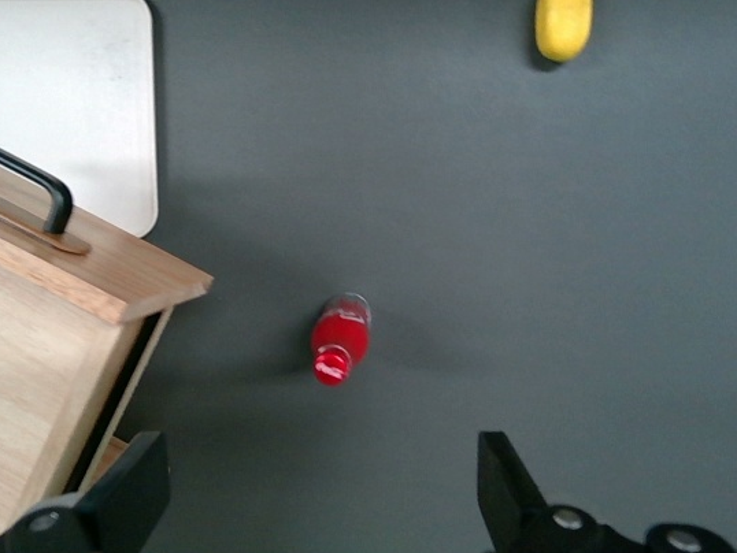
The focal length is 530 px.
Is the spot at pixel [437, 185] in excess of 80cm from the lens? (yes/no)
No
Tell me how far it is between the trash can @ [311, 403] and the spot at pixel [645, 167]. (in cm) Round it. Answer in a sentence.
I don't see the trash can anywhere in the frame.
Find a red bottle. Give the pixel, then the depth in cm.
[340, 338], 47cm
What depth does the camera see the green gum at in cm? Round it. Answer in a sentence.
I can't spot any green gum.
